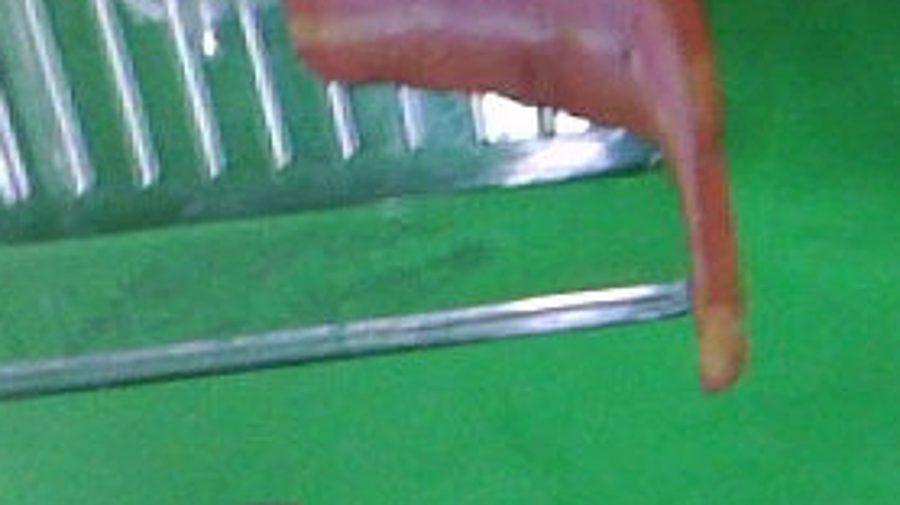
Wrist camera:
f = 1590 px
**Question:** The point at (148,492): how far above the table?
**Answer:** 0.000 m

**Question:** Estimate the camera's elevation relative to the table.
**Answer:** 0.246 m

